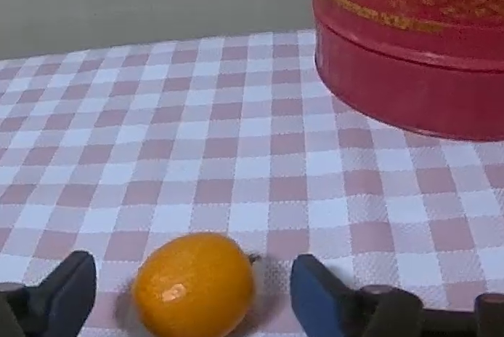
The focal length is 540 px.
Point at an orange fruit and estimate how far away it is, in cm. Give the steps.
Pixel: (196, 301)
Endpoints: (149, 332), (240, 248)
Size in pixels = √((240 − 149)² + (332 − 248)²) = 124 px
True size ≈ 3.5 cm
Depth = focal length × true size ÷ size in pixels = 540 × 3.5 ÷ 124 = 15.2 cm
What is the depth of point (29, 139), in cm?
26.3
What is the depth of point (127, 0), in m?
0.351
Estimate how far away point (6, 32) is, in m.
0.379
